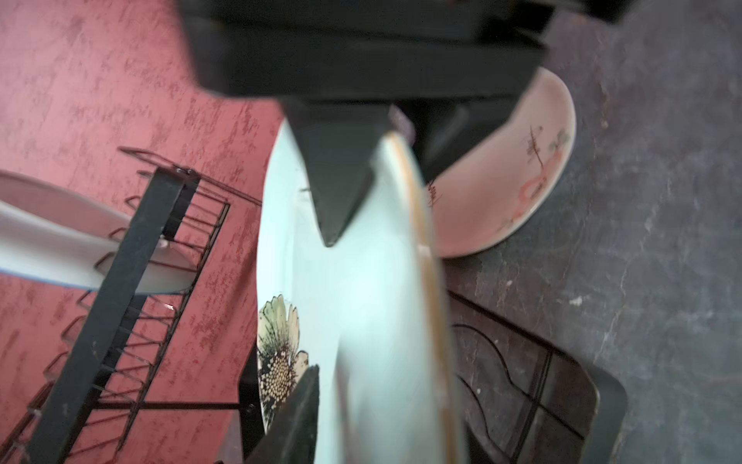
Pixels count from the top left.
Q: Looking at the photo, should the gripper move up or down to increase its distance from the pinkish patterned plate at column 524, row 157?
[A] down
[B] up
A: [A] down
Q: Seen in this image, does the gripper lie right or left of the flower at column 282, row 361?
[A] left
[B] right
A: [B] right
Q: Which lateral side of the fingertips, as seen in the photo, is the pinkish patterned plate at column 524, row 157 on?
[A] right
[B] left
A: [A] right
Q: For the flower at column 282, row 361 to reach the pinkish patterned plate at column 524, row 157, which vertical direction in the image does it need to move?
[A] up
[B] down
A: [A] up
